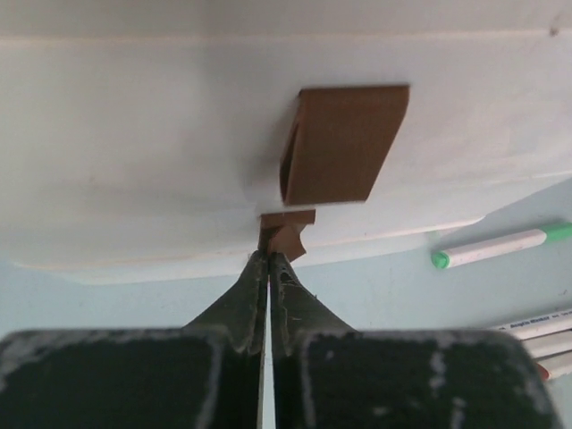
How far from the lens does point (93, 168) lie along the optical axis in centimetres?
8.9

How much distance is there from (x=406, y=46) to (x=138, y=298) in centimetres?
23.8

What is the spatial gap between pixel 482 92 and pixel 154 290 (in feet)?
0.754

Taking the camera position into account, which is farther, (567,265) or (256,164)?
(567,265)

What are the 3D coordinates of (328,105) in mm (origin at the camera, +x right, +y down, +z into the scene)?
(8, -20, 71)

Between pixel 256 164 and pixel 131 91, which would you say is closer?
pixel 131 91

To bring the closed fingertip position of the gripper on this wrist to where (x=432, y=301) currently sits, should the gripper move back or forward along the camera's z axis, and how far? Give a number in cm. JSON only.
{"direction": "forward", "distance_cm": 13.3}

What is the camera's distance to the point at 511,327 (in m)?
0.277

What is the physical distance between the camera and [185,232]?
0.484 ft

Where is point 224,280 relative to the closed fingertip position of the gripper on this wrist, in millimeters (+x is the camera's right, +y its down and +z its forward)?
(-37, 27, 116)

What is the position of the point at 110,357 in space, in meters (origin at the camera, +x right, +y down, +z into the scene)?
(-0.015, 0.013, 0.033)

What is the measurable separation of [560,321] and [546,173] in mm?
199

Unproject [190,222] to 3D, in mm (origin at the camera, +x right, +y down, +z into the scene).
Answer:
(-34, 3, 135)

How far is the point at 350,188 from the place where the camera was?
0.304ft

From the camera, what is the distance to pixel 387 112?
0.244 feet

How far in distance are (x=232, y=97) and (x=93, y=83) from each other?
0.078ft

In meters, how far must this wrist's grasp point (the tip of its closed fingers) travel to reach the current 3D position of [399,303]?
0.162

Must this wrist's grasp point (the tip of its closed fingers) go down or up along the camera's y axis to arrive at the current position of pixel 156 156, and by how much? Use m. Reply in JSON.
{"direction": "up", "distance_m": 0.032}

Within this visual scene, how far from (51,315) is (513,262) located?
13.16 inches

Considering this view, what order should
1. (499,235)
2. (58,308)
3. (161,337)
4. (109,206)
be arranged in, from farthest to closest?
(499,235), (58,308), (109,206), (161,337)

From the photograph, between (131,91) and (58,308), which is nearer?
(131,91)

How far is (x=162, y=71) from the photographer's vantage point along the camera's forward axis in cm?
6.3

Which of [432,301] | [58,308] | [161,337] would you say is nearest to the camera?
[161,337]

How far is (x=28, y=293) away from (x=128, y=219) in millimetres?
174

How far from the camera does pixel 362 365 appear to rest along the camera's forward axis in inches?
1.29

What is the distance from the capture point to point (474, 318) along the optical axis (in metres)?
0.283

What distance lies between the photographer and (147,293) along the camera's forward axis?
255 millimetres
